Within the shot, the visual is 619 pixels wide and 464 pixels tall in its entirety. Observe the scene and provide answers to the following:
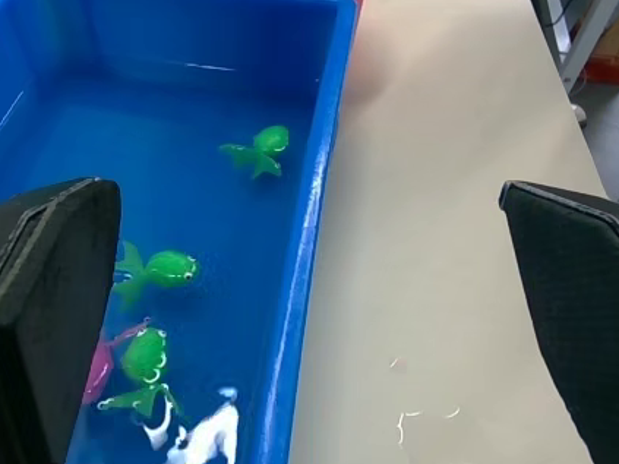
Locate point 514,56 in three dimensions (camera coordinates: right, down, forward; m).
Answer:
(0.147, -0.126, 0.414)

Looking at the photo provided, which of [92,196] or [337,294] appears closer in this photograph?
[92,196]

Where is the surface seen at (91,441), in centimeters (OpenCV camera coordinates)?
(-8.2, 7.9, 21.2)

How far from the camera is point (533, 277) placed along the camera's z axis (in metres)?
0.09

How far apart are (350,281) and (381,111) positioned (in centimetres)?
13.4

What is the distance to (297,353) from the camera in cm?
18.2

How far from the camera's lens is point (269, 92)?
34.1 centimetres

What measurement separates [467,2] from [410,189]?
220mm

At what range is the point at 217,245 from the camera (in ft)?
0.90

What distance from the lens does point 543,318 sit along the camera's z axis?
0.295 ft

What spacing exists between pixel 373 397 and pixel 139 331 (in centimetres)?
10.3

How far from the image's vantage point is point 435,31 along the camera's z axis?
428 millimetres

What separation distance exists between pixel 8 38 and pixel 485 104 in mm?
288

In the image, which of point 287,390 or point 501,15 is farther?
point 501,15

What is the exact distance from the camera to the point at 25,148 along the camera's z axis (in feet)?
1.01

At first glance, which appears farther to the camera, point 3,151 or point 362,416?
point 3,151

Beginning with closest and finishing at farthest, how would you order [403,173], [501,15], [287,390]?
[287,390], [403,173], [501,15]

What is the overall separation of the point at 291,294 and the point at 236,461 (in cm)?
7.3

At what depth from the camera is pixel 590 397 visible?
78mm

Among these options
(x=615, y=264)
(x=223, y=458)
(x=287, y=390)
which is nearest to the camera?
(x=615, y=264)

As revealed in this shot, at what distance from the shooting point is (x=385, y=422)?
23.9 cm

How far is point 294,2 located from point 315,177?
0.13m

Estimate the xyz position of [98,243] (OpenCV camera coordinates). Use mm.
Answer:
(-32, 2, 85)
